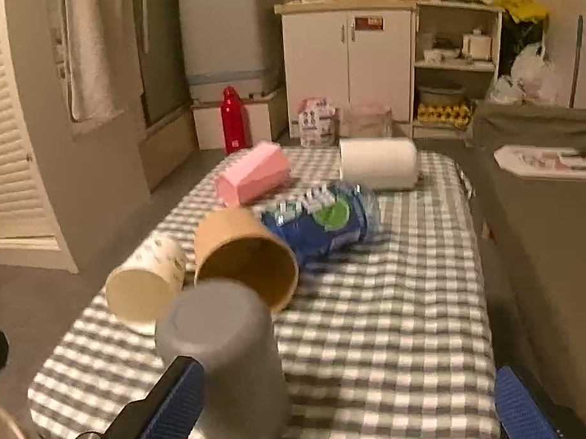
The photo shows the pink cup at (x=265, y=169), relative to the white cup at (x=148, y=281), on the right.
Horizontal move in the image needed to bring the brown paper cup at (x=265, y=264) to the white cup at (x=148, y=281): left.
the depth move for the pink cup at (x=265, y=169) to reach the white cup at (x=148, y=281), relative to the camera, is closer
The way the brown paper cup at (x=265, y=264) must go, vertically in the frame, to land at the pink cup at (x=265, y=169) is up.
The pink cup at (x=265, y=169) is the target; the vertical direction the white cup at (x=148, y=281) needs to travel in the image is up.
